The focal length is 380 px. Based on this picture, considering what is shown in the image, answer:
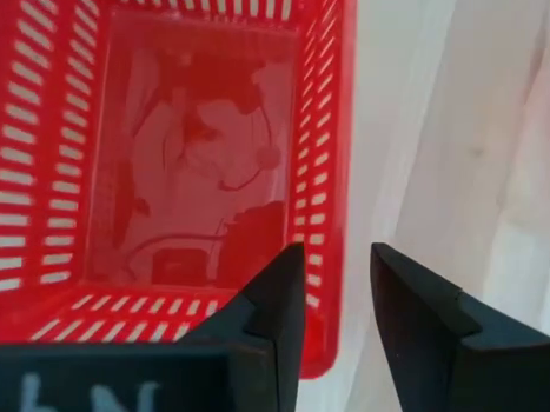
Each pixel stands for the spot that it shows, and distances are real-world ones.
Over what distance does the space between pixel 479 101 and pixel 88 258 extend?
18.8 centimetres

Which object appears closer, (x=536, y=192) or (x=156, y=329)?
(x=156, y=329)

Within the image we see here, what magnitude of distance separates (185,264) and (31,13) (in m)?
0.102

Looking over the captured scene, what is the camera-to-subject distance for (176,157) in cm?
16.5

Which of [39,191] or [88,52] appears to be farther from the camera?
[88,52]

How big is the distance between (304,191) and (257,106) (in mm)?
46

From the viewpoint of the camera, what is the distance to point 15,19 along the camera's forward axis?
12.4 centimetres

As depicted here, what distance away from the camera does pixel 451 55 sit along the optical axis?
177 mm

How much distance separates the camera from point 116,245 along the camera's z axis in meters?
0.161

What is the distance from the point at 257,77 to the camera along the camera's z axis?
0.170 m

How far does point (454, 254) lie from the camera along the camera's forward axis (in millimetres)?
168

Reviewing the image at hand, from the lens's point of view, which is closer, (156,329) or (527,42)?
(156,329)

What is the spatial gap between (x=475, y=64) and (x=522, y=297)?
11.3 cm

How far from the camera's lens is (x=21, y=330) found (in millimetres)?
128

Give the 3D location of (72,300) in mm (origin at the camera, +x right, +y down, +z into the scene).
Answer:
(-76, 36, 150)

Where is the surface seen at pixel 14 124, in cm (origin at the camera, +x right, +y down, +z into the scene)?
(-8.2, -2.6, 12.7)

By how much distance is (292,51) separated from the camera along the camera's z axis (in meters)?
0.171

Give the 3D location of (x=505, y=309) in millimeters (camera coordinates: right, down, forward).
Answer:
(106, 47, 166)

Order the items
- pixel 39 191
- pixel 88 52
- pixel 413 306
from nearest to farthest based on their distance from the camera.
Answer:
pixel 413 306 → pixel 39 191 → pixel 88 52

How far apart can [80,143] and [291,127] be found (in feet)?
0.280

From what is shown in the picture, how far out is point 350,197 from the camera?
0.551 feet

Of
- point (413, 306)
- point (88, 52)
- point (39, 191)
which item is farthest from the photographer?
point (88, 52)

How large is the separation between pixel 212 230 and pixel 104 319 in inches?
2.01
